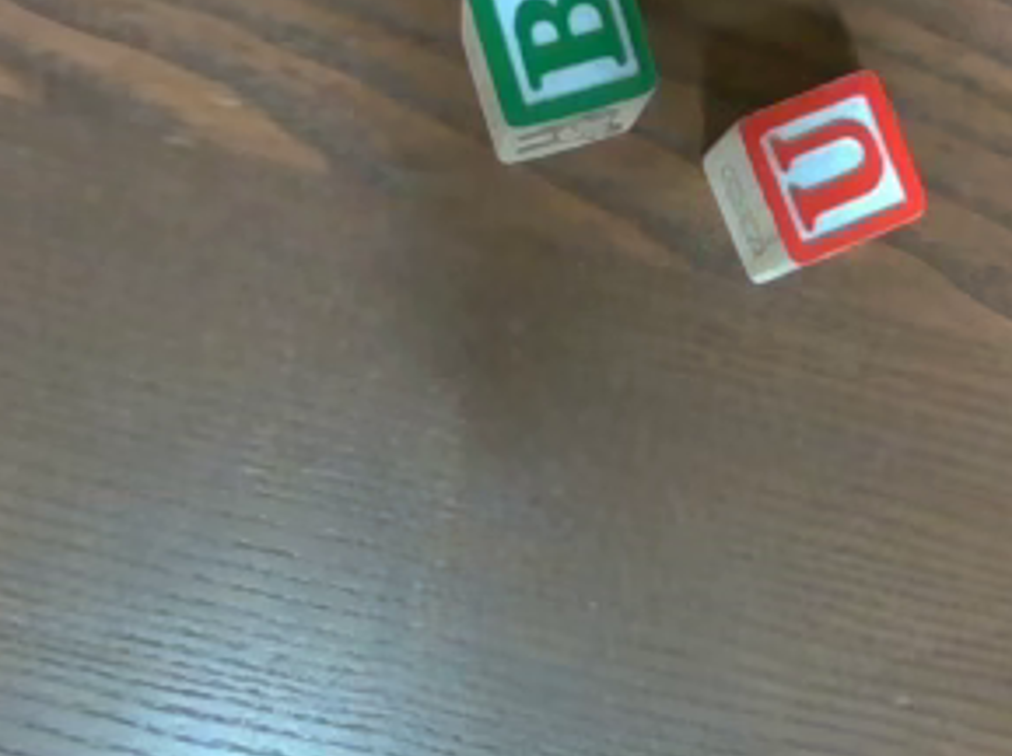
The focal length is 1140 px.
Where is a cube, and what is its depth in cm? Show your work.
Position in the image: (551, 8)
Edge pixels: (475, 73), (643, 25)
Size in pixels = √((643 − 475)² + (73 − 25)²) = 175 px
Real size ≈ 3.3 cm
Depth = focal length × real size ÷ size in pixels = 1140 × 3.3 ÷ 175 = 21.5 cm
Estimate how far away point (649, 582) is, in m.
0.247
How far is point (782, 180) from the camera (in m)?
0.217
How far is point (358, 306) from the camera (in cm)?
23.8
